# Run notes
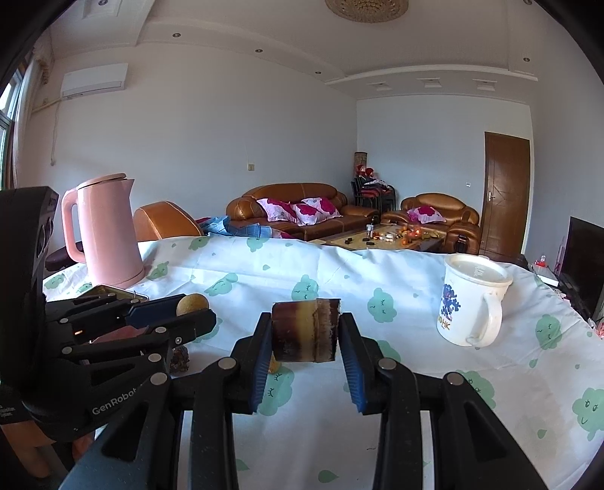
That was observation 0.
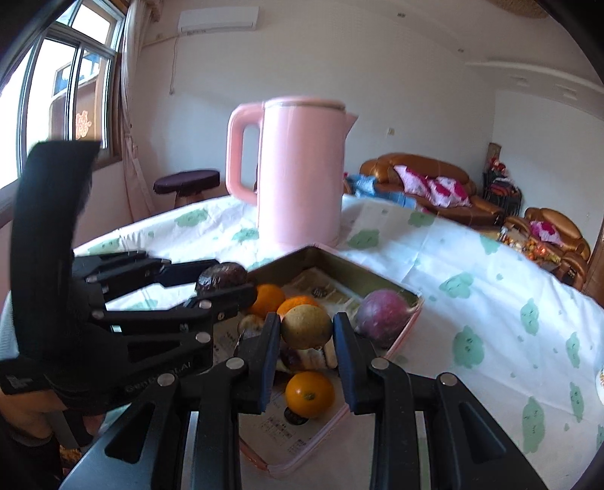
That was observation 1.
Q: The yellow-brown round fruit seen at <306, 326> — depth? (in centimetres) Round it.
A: 11 centimetres
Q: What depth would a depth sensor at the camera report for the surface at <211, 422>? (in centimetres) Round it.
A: 5 centimetres
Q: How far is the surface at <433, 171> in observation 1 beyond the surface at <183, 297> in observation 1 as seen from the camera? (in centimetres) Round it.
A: 227 centimetres
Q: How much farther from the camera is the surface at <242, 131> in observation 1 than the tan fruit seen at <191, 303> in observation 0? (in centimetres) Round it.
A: 16 centimetres
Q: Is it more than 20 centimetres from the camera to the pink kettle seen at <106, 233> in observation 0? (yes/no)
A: yes
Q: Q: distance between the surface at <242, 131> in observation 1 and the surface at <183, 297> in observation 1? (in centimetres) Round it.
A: 26 centimetres
